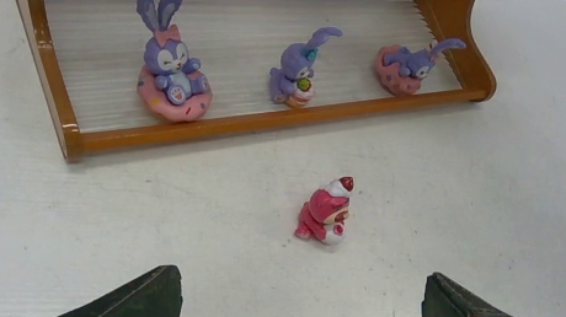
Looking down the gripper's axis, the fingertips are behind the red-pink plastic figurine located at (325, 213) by 18.0 cm.
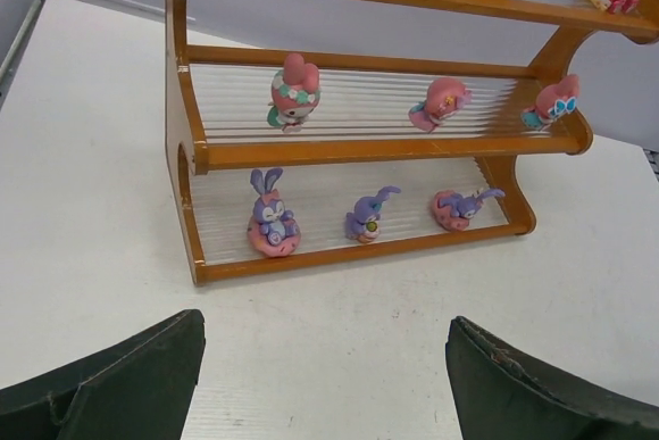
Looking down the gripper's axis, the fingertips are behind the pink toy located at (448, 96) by 32.8 cm.
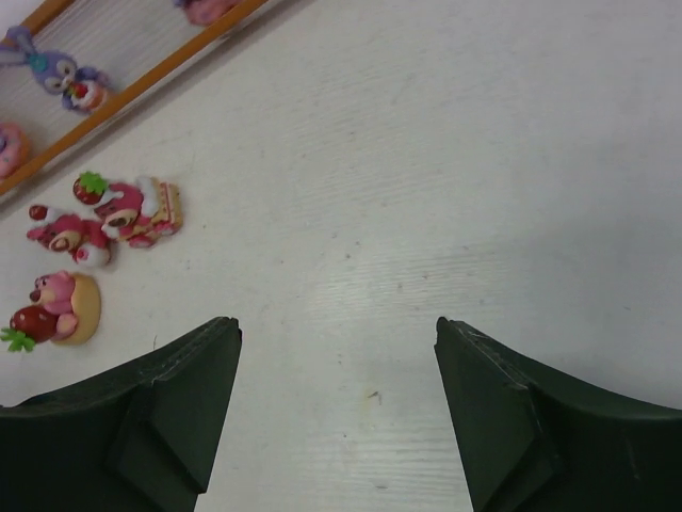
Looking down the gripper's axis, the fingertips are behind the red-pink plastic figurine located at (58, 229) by 13.6 cm.
